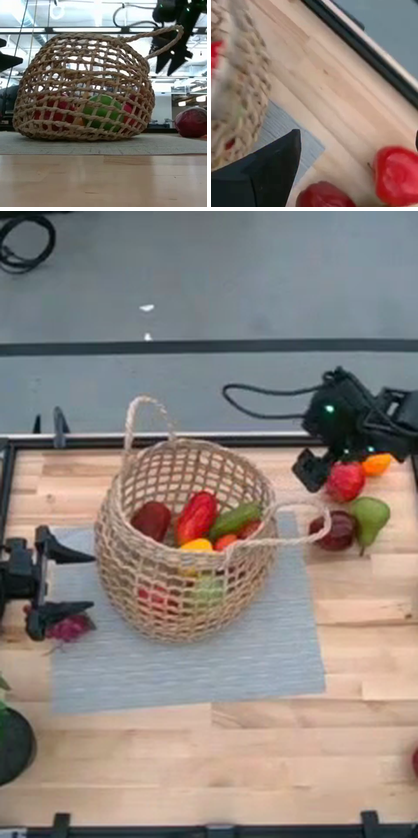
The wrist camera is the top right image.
Question: What distance separates the red fruit at pixel (400, 176) from the camera?
A. 13.3 centimeters B. 36.6 centimeters C. 60.6 centimeters D. 22.0 centimeters
Answer: D

Question: closer to camera: the surface at (280, 133) or the surface at (215, 157)?
A. the surface at (280, 133) B. the surface at (215, 157)
Answer: B

Question: Let me check the distance from the red fruit at pixel (400, 176) to the surface at (278, 112).
A. 81.3 centimeters B. 20.5 centimeters C. 40.9 centimeters D. 161.9 centimeters
Answer: B

Question: dist the surface at (315, 84) to the surface at (276, 70)?
A. 14.3 centimeters B. 7.1 centimeters C. 28.6 centimeters D. 57.1 centimeters
Answer: B

Question: does the camera sit more than 72 centimeters from the surface at (315, 84)
A. Yes B. No
Answer: B

Question: The surface at (381, 125) and the surface at (215, 157): distance?
A. 15.4 centimeters B. 23.0 centimeters
Answer: B

